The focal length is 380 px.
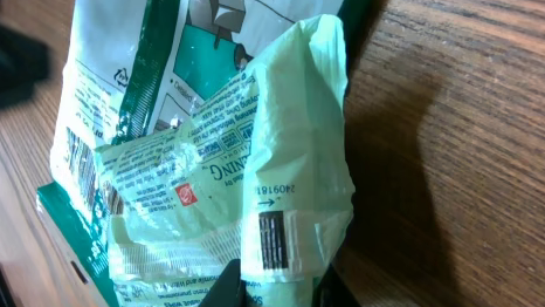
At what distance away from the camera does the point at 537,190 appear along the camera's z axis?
7.5 centimetres

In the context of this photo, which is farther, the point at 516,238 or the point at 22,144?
the point at 22,144

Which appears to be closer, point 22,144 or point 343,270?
point 343,270

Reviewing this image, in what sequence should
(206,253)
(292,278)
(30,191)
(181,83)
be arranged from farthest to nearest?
(30,191)
(181,83)
(206,253)
(292,278)

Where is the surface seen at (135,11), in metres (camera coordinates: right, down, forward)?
(-0.054, -0.056, 0.147)

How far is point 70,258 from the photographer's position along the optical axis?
254mm

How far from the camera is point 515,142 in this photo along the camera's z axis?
77 millimetres

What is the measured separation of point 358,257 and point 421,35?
0.198 feet

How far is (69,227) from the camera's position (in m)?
0.205

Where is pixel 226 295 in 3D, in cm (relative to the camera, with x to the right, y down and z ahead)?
(-0.9, 2.7, 7.4)

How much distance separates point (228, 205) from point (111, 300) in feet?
0.388

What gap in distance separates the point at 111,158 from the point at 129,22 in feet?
0.193

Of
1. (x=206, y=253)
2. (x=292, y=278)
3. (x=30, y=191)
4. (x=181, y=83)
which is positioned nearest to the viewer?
(x=292, y=278)

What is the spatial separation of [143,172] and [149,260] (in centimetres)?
2.6

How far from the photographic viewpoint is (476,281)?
0.280ft

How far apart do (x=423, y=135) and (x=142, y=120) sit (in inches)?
4.36

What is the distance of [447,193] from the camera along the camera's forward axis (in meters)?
0.088

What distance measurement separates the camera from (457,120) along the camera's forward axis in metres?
0.084

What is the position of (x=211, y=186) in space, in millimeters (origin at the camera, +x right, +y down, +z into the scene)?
(-16, 8, 99)

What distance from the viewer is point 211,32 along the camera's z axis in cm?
12.2

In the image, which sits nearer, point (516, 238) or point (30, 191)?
point (516, 238)

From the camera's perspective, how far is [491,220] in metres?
0.082
